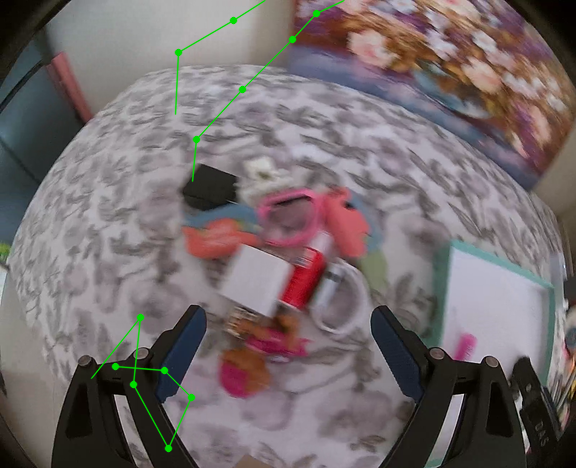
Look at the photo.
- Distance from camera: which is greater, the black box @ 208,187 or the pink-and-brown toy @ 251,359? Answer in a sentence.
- It would be the black box.
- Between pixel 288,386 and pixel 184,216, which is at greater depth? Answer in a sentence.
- That would be pixel 184,216.
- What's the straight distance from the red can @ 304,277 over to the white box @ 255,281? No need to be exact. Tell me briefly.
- 4 centimetres or so.
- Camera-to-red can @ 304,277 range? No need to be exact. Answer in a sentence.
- The depth is 17 centimetres.
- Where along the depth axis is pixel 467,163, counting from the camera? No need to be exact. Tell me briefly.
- Maybe 26 centimetres.
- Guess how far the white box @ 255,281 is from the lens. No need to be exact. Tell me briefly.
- Around 15 centimetres.
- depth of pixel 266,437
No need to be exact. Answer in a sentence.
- It's 14 centimetres away.
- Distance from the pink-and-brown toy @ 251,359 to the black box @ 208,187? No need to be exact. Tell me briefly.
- 16 centimetres or so.
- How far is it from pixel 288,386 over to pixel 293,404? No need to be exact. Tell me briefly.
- Roughly 2 centimetres.
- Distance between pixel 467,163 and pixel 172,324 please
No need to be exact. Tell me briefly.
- approx 47 centimetres
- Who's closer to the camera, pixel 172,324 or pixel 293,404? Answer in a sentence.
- Pixel 293,404 sits closer.
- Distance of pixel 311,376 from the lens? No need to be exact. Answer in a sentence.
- The depth is 16 centimetres.
